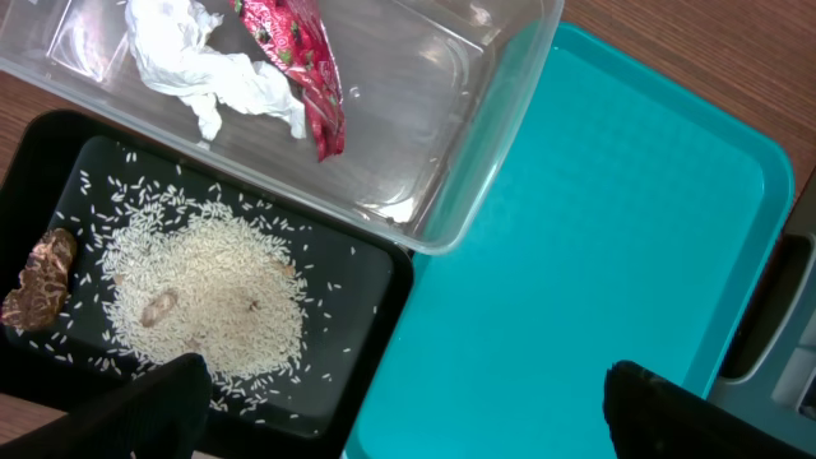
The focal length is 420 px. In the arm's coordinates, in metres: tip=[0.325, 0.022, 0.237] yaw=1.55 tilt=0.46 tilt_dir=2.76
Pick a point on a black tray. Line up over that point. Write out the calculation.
Black tray: at (371, 281)
Going straight down, the gripper lands at: (357, 263)
Gap right in the picture ~ 0.012 m
Gap up in the picture ~ -0.015 m
Picture right, in the arm's axes = (cos(yaw), sin(yaw)) = (cos(1.55), sin(1.55)) = (0.021, 1.000)
Picture up, in the arm's axes = (-sin(yaw), cos(yaw)) = (-1.000, 0.021)
Move = gap right * picture right + gap up * picture up = 0.012 * (0.021, 1.000) + (-0.015) * (-1.000, 0.021) = (0.015, 0.012) m
New position = tip + move = (0.325, 0.022) + (0.015, 0.012) = (0.340, 0.034) m
Distance to move = sqrt(0.015**2 + 0.012**2) = 0.019 m
Lined up before moving (within 0.02 m)? 0.019 < 0.02, so yes
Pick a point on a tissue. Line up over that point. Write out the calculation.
Tissue: at (205, 70)
Going straight down, the gripper lands at: (357, 263)
Gap right in the picture ~ -0.103 m
Gap up in the picture ~ 0.132 m
Picture right, in the arm's axes = (cos(yaw), sin(yaw)) = (cos(1.55), sin(1.55)) = (0.021, 1.000)
Picture up, in the arm's axes = (-sin(yaw), cos(yaw)) = (-1.000, 0.021)
Move = gap right * picture right + gap up * picture up = -0.103 * (0.021, 1.000) + 0.132 * (-1.000, 0.021) = (-0.134, -0.100) m
New position = tip + move = (0.325, 0.022) + (-0.134, -0.100) = (0.191, -0.078) m
Distance to move = sqrt((-0.134)**2 + (-0.100)**2) = 0.167 m
Lined up before moving (within 0.02 m)? 0.167 >= 0.02, so no
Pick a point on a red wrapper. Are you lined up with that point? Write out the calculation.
Red wrapper: at (305, 64)
Going straight down, the gripper lands at: (357, 263)
Gap right in the picture ~ -0.039 m
Gap up in the picture ~ 0.141 m
Picture right, in the arm's axes = (cos(yaw), sin(yaw)) = (cos(1.55), sin(1.55)) = (0.021, 1.000)
Picture up, in the arm's axes = (-sin(yaw), cos(yaw)) = (-1.000, 0.021)
Move = gap right * picture right + gap up * picture up = -0.039 * (0.021, 1.000) + 0.141 * (-1.000, 0.021) = (-0.142, -0.036) m
New position = tip + move = (0.325, 0.022) + (-0.142, -0.036) = (0.183, -0.014) m
Distance to move = sqrt((-0.142)**2 + (-0.036)**2) = 0.146 m
Lined up (within 0.02 m)? 0.146 >= 0.02, so no
